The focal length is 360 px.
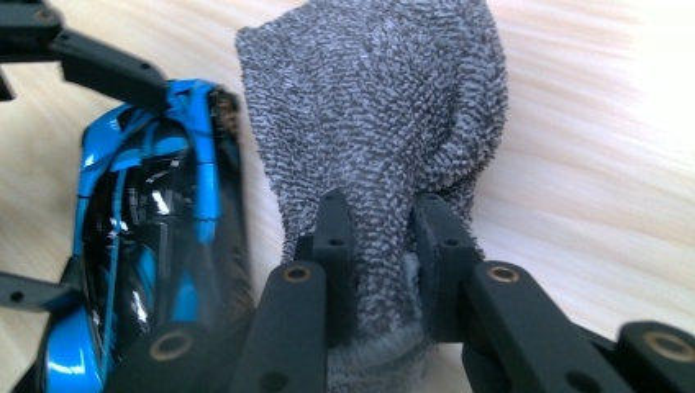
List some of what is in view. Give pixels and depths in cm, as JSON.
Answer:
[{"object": "grey terry cloth", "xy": [377, 105], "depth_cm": 9.3}]

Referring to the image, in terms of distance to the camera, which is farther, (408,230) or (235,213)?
(235,213)

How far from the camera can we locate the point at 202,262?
0.119 meters

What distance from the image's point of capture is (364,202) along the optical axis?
0.085 metres

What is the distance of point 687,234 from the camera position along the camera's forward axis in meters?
0.116

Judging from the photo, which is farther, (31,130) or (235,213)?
(31,130)

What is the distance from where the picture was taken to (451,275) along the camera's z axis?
0.234 ft

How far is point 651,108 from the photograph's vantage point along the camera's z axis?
136 mm

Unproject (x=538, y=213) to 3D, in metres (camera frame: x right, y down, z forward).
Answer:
(0.069, 0.006, 0.129)

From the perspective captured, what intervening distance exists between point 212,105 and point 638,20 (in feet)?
0.620

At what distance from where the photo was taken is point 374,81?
0.096 m

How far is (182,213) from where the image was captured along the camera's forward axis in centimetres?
12.6

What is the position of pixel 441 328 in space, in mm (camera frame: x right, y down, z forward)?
(20, 27, 73)

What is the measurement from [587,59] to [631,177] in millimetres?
57

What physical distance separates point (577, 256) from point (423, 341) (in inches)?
2.99

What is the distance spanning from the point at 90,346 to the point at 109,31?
8.27 inches

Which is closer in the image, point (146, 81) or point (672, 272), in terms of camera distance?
point (672, 272)

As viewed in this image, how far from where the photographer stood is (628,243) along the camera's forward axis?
119mm
